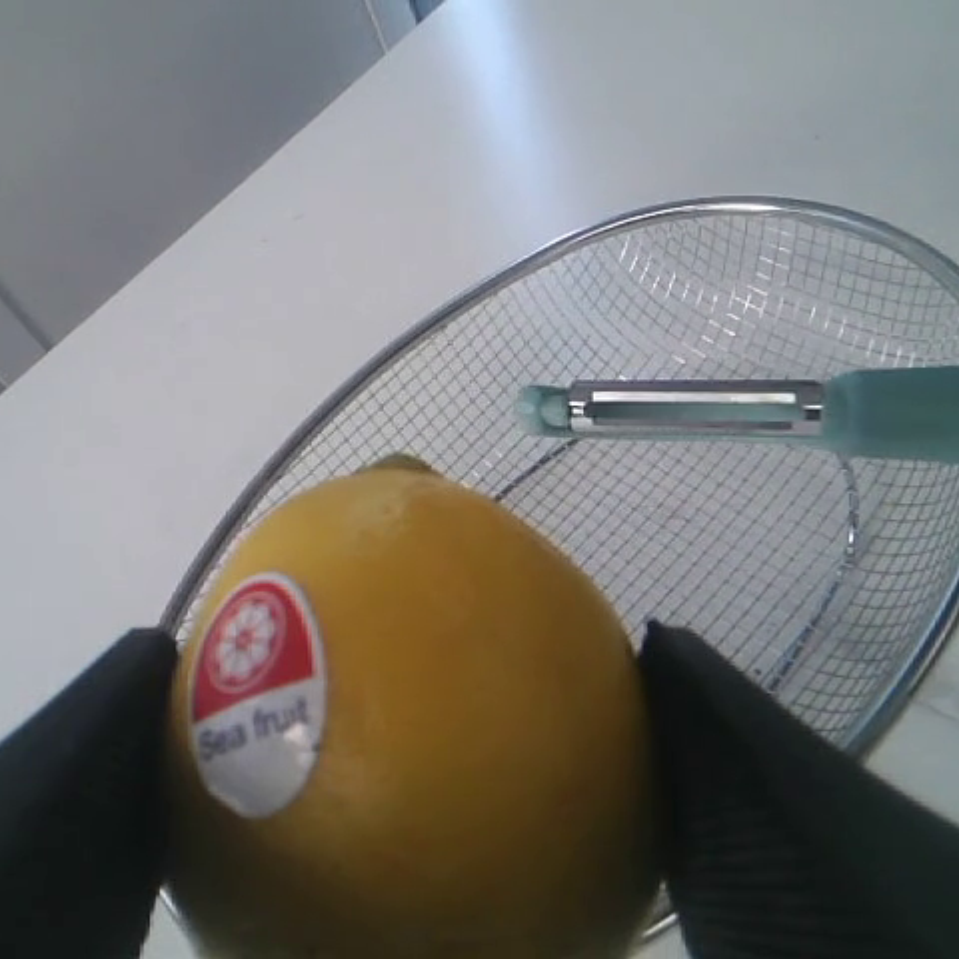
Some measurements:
### How long do you think the red-and-white sticker is? Round it. Answer in a sentence.
The longest visible dimension of the red-and-white sticker is 2 cm.

### For this image, determine the depth of the lemon. Round it. Answer in a sentence.
Along the camera's viewing axis, the lemon is 9 cm out.

### what depth is the red-and-white sticker at
Round it. Answer in a sentence.
The red-and-white sticker appears at a camera distance of 9 cm.

